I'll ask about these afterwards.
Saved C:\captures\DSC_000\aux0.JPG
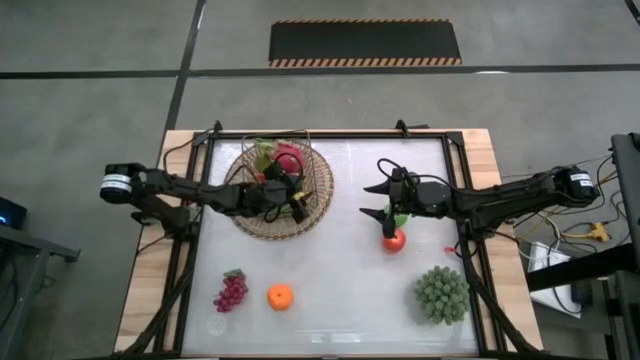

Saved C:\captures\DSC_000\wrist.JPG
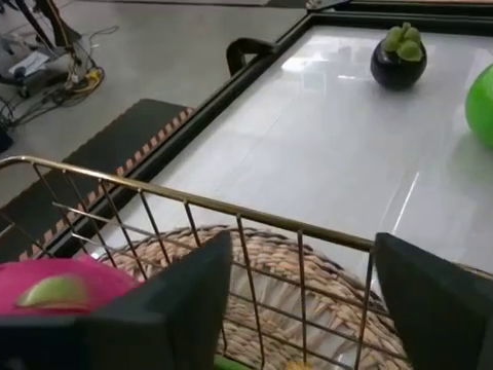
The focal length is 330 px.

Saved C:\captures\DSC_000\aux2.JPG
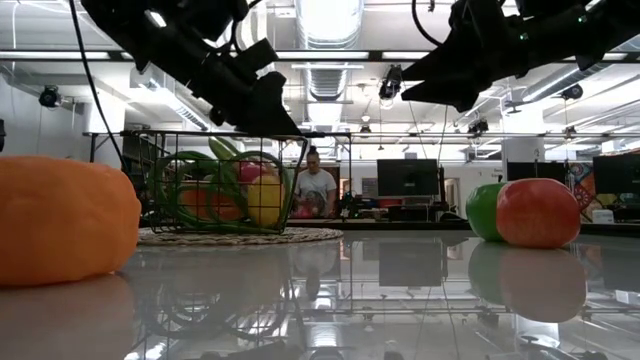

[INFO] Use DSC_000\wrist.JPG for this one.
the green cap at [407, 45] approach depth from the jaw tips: 29.3 cm.
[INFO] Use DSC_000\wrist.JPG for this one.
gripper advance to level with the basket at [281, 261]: 13.4 cm.
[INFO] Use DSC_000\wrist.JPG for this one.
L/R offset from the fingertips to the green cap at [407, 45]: Right: 13.3 cm.
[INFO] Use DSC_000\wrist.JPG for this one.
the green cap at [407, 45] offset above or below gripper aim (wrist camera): Up: 7.8 cm.
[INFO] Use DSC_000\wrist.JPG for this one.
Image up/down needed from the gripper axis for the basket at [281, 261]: Down.
